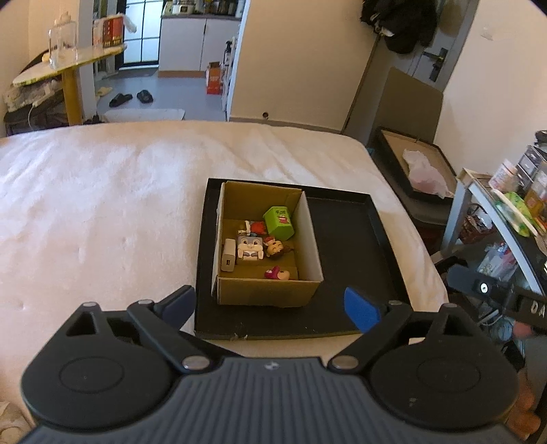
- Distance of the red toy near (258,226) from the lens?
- Depth: 469 millimetres.
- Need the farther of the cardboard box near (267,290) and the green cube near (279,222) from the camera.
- That's the green cube.
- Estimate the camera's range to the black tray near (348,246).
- About 523 millimetres from the camera.
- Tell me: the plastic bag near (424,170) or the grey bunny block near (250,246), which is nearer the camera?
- The closer one is the grey bunny block.
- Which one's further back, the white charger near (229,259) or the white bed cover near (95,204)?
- I'd go with the white bed cover.
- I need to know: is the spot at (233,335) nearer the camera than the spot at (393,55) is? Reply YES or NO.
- YES
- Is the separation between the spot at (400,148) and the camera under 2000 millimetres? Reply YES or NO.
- YES
